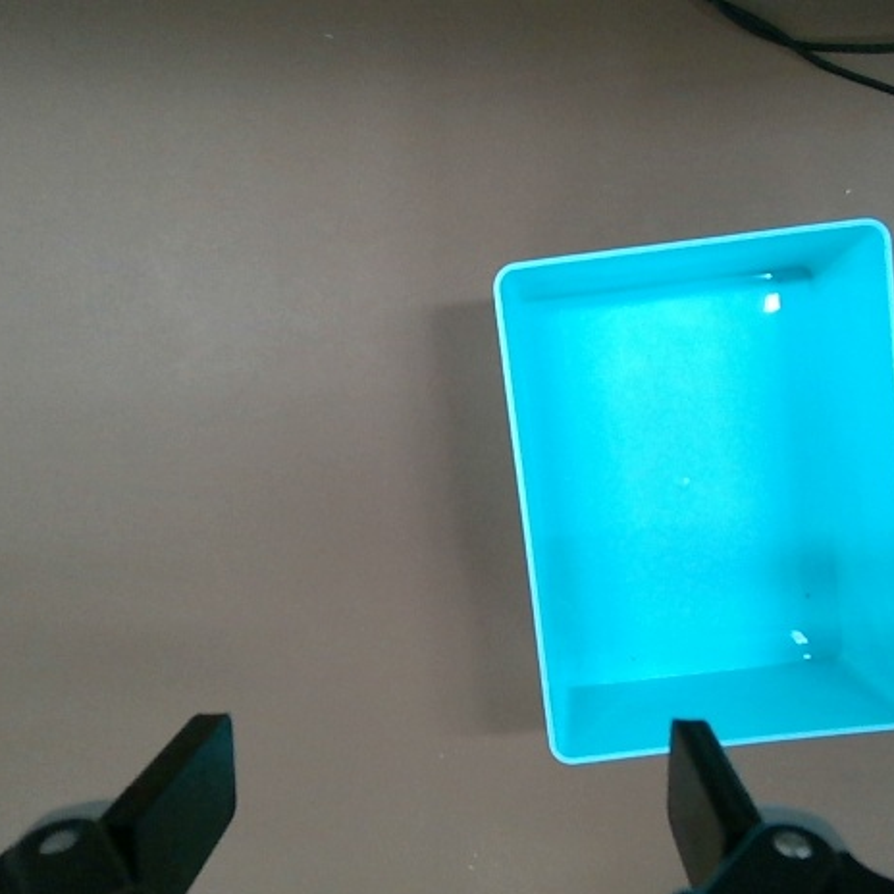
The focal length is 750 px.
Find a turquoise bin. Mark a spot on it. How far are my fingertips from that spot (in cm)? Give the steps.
Where the fingertips would meet: pixel (458, 736), depth ≈ 16.4 cm
Turquoise bin: pixel (706, 386), depth ≈ 55.2 cm
Forward = object depth - fingertip depth = 55.2 - 16.4 = 38.8 cm
Right of the fingertips ≈ 15.8 cm
Down from the fingertips ≈ -11.8 cm
Total distance = √(forward² + right² + down²) = √(38.8² + 15.8² + (-11.8)²) = 43.5 cm
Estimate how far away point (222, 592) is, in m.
0.581
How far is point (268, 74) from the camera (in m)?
0.542
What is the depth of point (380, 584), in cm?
57.7
